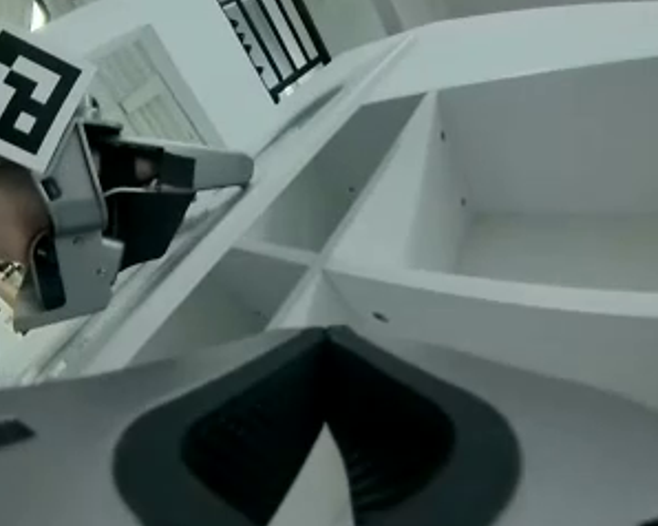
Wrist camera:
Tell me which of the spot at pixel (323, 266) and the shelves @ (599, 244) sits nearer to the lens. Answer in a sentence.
Of the spot at pixel (323, 266) and the shelves @ (599, 244), the camera is closer to the spot at pixel (323, 266).
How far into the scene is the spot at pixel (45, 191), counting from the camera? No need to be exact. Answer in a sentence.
Relative to the camera, the spot at pixel (45, 191) sits at a depth of 137 millimeters.
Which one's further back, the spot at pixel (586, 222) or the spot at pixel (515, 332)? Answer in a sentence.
From the camera's viewpoint, the farther of the spot at pixel (586, 222) and the spot at pixel (515, 332) is the spot at pixel (586, 222).
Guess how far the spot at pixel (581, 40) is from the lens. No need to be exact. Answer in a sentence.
The spot at pixel (581, 40) sits 763 millimeters from the camera.
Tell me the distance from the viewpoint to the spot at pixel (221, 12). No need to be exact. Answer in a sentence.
The spot at pixel (221, 12) is at a depth of 1446 millimeters.
